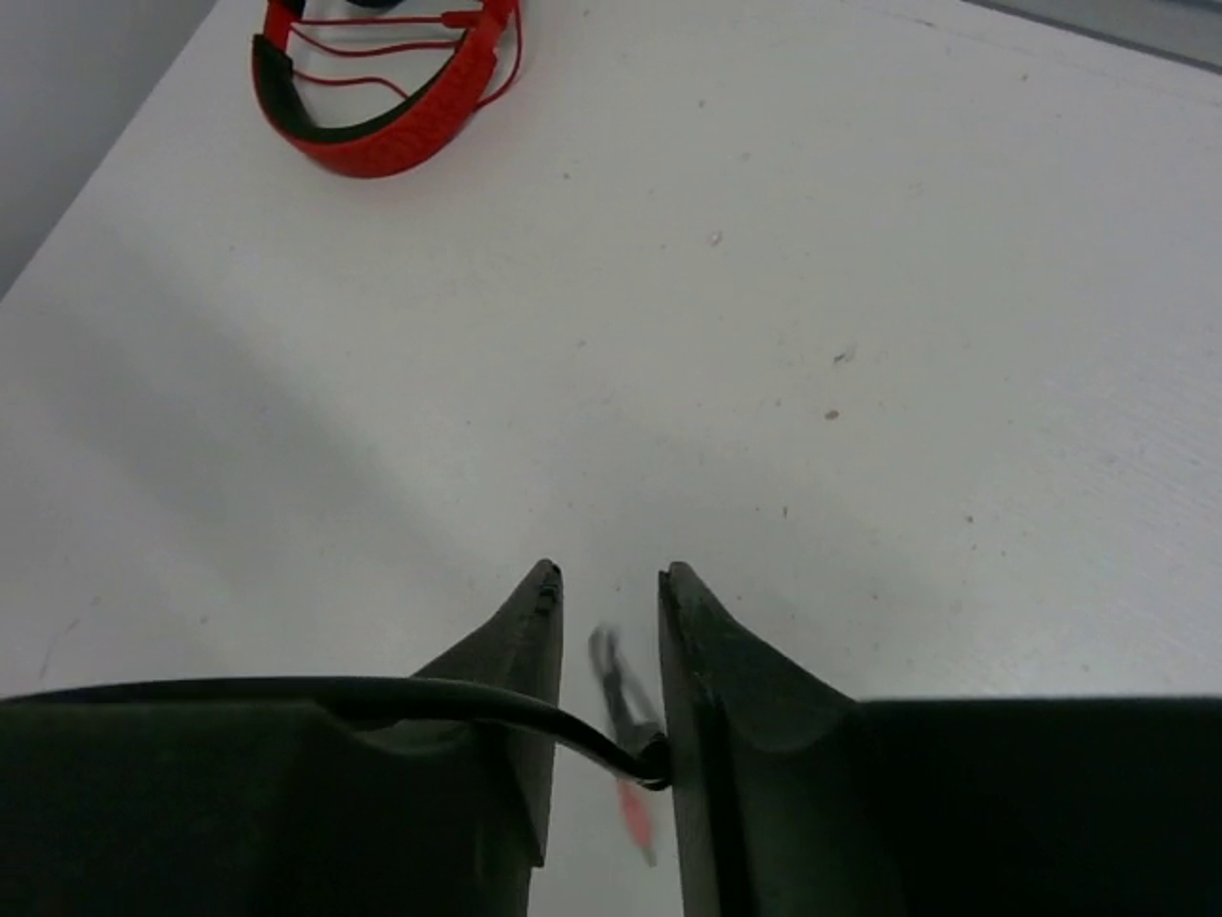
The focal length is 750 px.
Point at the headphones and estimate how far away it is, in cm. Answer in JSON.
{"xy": [375, 148], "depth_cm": 42.7}
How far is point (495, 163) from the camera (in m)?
0.431
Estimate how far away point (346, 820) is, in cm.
4.3
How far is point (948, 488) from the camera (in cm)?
30.7
